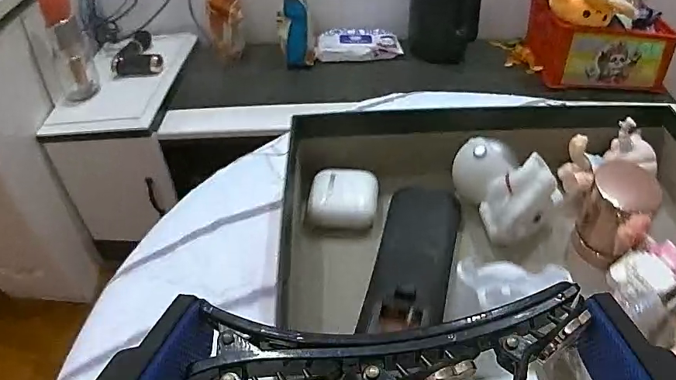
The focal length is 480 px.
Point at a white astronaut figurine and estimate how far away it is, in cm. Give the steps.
Position in the image: (519, 203)
Edges: (485, 228), (555, 177)
Span in pixels = sqrt((555 - 485)^2 + (228 - 177)^2) = 87 px
Actual span ≈ 5.0 cm
Depth = focal length * actual span / span in pixels = 480 * 5.0 / 87 = 27.6 cm
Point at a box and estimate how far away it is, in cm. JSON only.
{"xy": [576, 56], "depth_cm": 96.6}
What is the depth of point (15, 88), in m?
0.74
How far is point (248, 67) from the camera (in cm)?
104.2
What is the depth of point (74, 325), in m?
0.95
